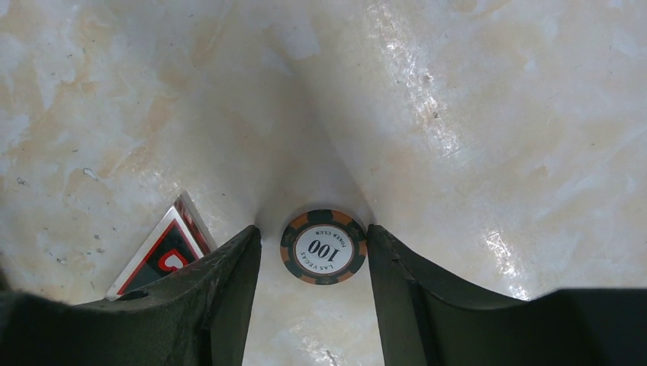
the spot at pixel (x=528, y=238)/the spot at pixel (x=88, y=94) closer to camera: The spot at pixel (x=88, y=94)
depth to the spot at pixel (x=563, y=216): 15.0 centimetres
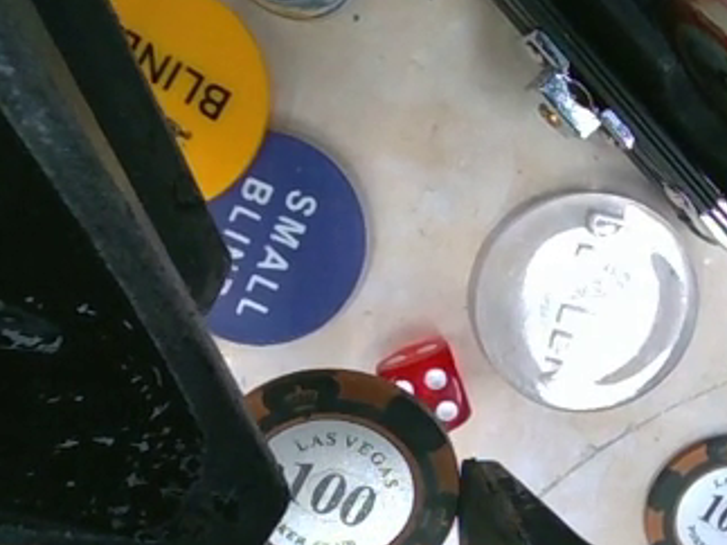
the spot at pixel (x=415, y=300)/the spot at pixel (x=68, y=471) closer to camera: The spot at pixel (x=68, y=471)
depth to the spot at pixel (x=282, y=106): 21.6 centimetres
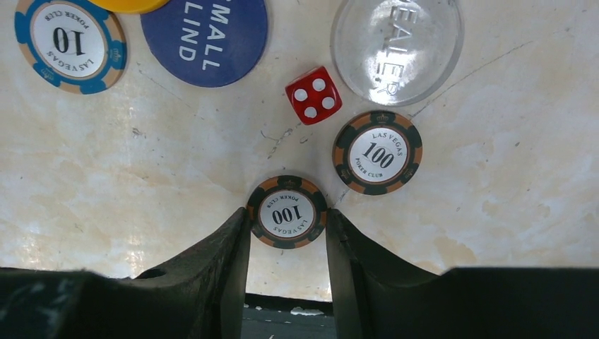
the spot at pixel (x=45, y=80)/the spot at pixel (x=161, y=259) closer to camera: The spot at pixel (x=45, y=80)
depth to the spot at pixel (x=139, y=203): 14.8 centimetres
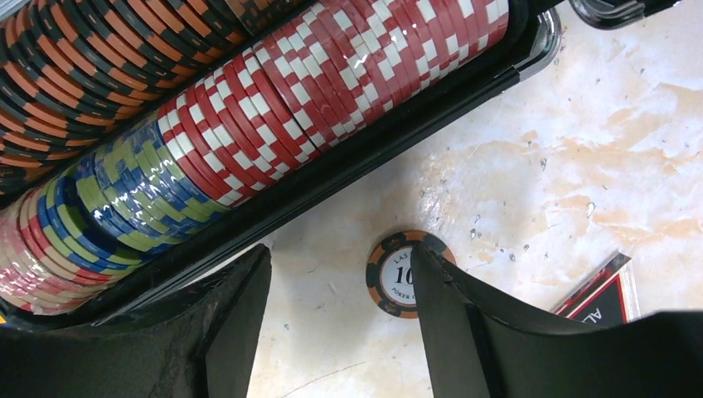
the spot at pixel (x=352, y=132)/the spot at pixel (x=329, y=279) closer to camera: The spot at pixel (x=352, y=132)
depth to the spot at pixel (x=464, y=49): 10.4 centimetres
